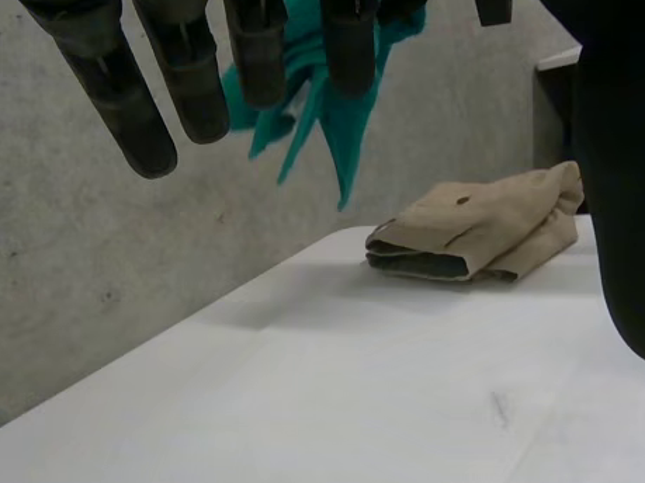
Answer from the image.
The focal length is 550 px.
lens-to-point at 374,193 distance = 109.7 centimeters
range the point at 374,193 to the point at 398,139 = 13.7 centimeters
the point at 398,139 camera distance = 115.0 centimeters
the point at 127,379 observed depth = 63.6 centimeters
